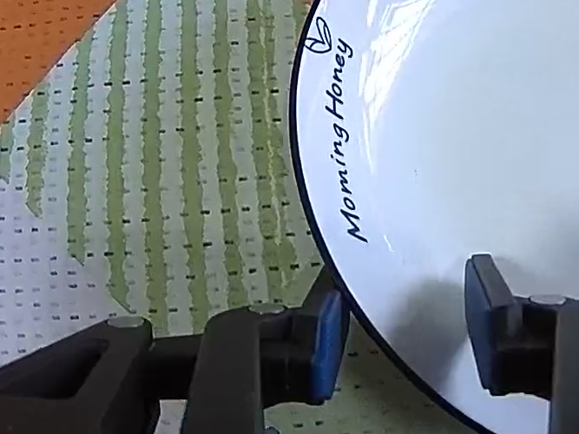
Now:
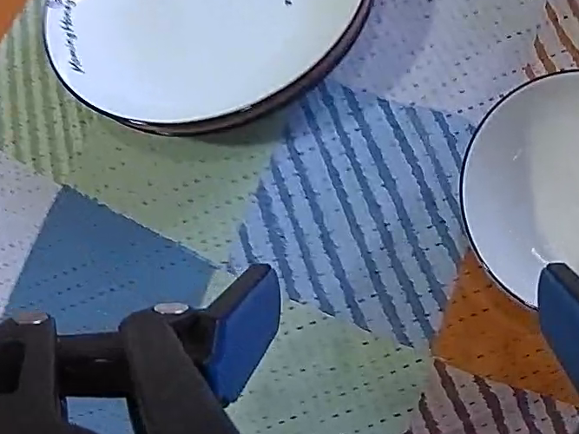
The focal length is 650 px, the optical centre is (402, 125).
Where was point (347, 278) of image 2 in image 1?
out of view
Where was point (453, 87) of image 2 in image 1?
out of view
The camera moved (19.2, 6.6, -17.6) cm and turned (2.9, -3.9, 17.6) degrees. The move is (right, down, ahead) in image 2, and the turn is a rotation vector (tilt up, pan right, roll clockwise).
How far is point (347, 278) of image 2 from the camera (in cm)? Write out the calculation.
In image 1: out of view, so can't triangulate
Estimated depth ≈ 32.1 cm
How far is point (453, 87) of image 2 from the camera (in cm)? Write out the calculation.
In image 1: out of view, so can't triangulate
Estimated depth ≈ 36.5 cm
